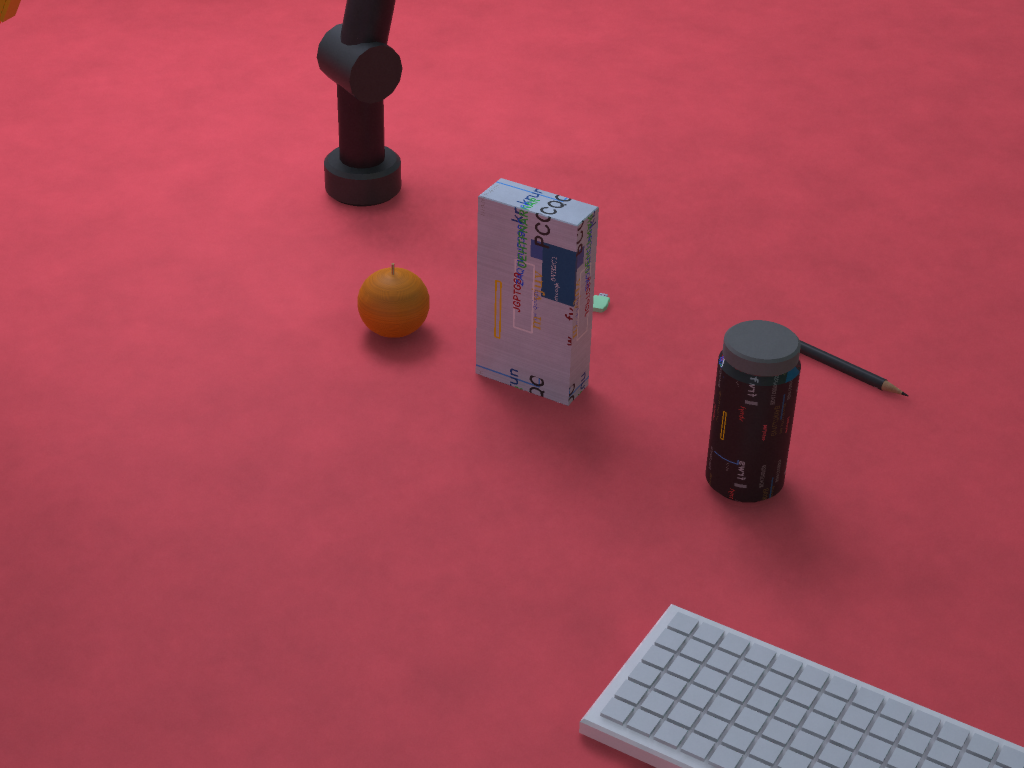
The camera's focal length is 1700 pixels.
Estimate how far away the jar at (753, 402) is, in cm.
129.8
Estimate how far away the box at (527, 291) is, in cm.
139.2
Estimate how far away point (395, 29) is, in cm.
199.0
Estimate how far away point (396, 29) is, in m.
1.990
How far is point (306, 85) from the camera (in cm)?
186.1
